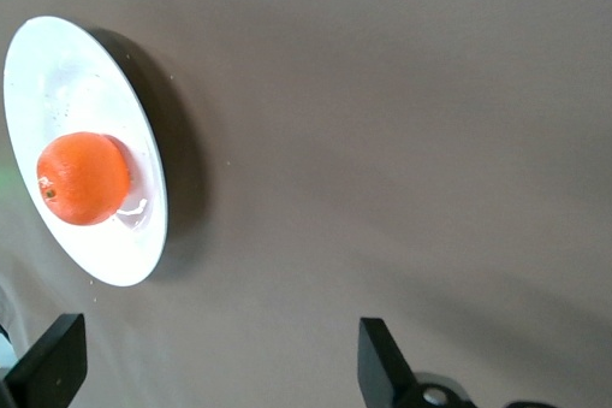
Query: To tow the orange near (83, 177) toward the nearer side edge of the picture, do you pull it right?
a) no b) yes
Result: a
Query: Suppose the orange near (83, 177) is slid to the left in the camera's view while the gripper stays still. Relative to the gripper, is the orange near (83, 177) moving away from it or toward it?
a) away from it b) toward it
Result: a
